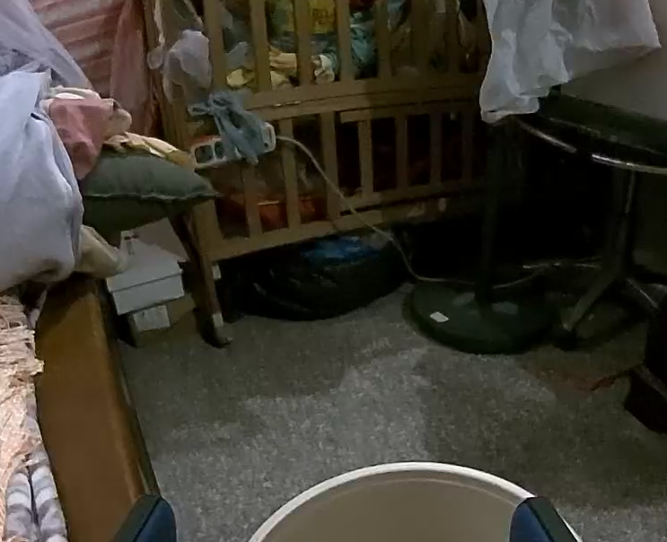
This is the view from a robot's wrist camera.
i need the depth for the spot at 640,450
Report lengths in mm. Format: JSON
Answer:
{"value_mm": 851}
Length of the straight line joining the floor at 330,408 and the spot at 366,23 (mm)? Format: JSON
Answer:
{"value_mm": 791}
Quick one: depth of the floor at 330,408 (mm)? Format: JSON
Answer:
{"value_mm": 1023}
Tell me the distance from the viewpoint to the spot at 219,397. Report lengths in mm. Format: JSON
Answer:
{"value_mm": 1067}
Is the spot at 573,406 located more distant from the camera compared to the spot at 283,212? Format: JSON
Answer:
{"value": false}
Let me know the depth of the spot at 366,23. Report lengths in mm. Format: JSON
Answer:
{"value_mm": 1088}
Is the separation between the spot at 630,397 and the camera under 670 mm? Format: JSON
Answer:
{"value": false}
Camera distance of the spot at 506,162 (mm)? Format: JSON
Answer:
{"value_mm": 1138}
